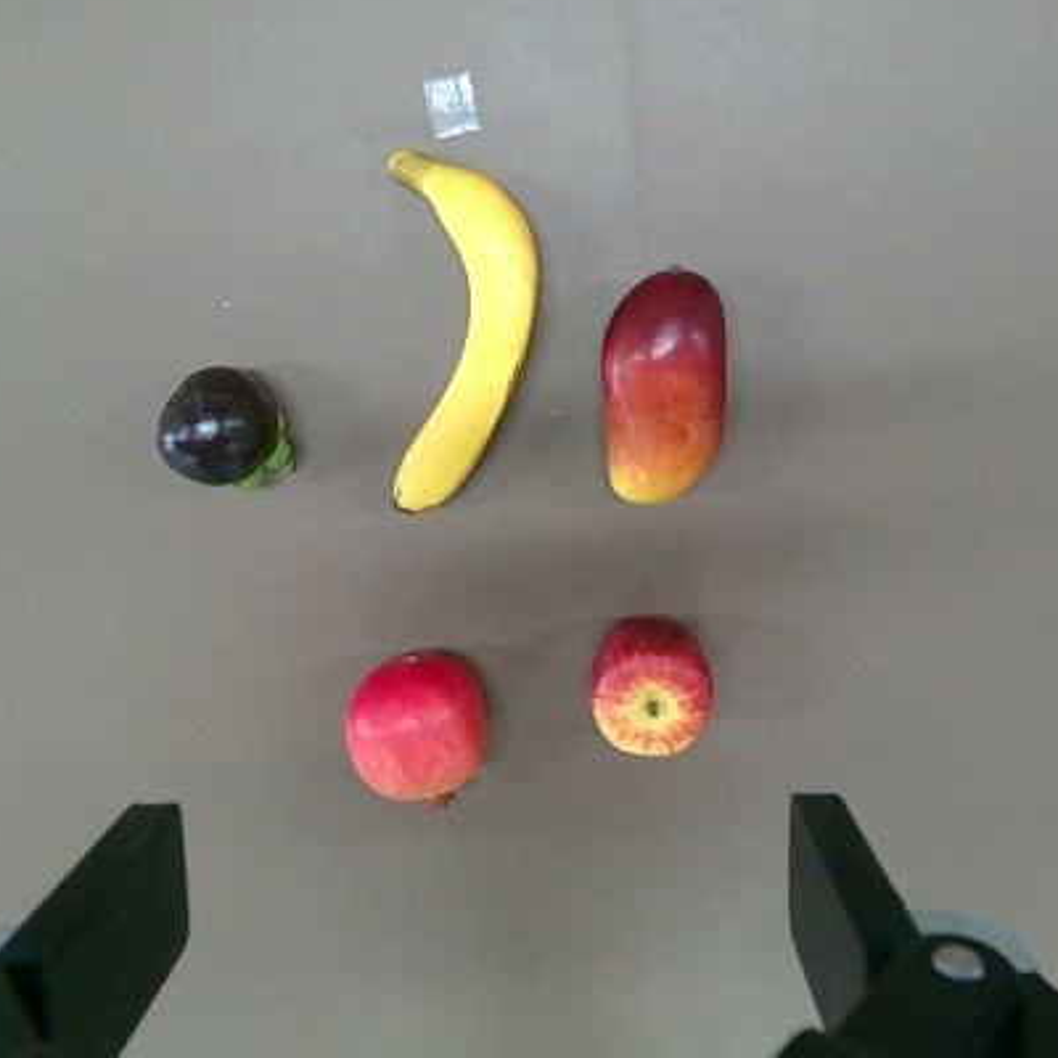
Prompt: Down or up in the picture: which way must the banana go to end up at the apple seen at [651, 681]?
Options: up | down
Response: down

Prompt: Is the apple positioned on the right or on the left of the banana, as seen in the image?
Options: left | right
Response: right

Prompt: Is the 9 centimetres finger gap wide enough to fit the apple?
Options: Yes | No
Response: Yes

